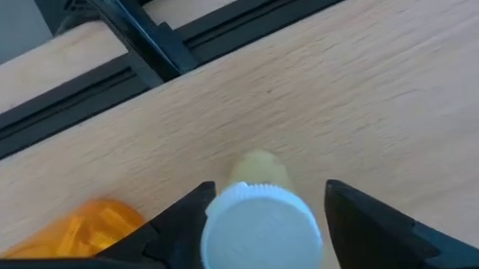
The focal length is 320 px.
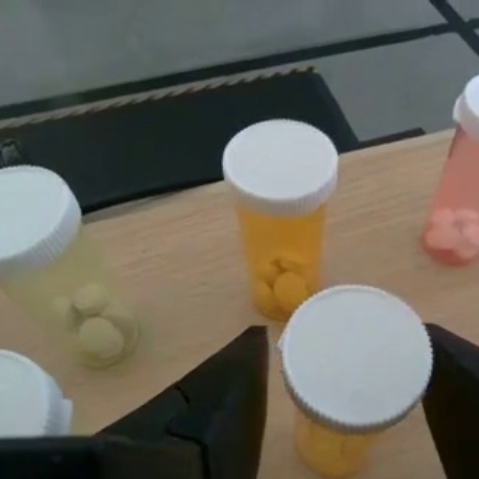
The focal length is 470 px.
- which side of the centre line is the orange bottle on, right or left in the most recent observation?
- Right.
